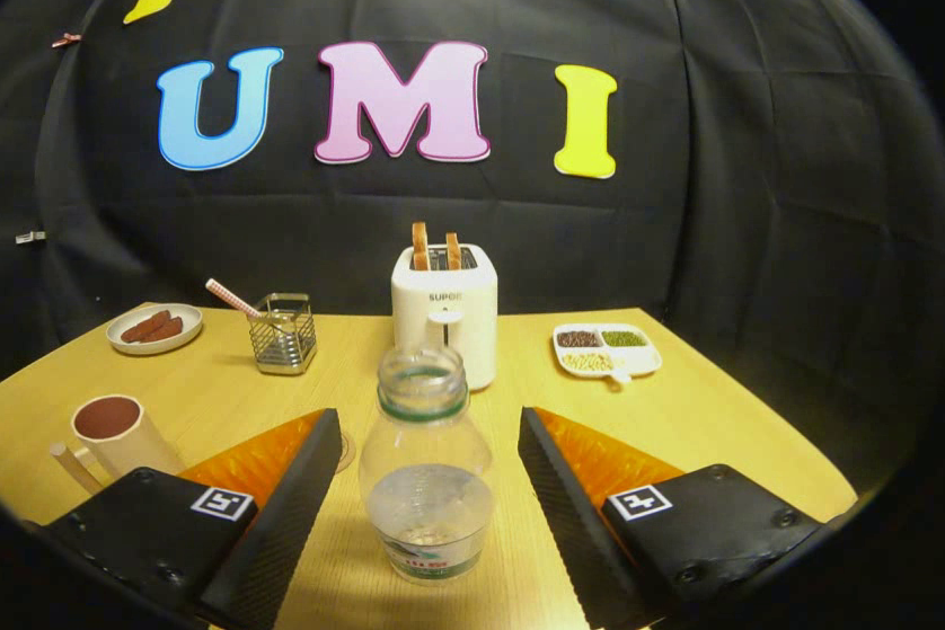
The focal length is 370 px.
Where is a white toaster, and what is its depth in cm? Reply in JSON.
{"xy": [445, 300], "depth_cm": 39.1}
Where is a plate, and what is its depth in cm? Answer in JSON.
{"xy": [180, 311], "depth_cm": 60.5}
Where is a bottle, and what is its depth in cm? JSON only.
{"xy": [425, 458], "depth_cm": 12.6}
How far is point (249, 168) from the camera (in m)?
0.653
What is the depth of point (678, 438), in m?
0.289
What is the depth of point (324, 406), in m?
0.379
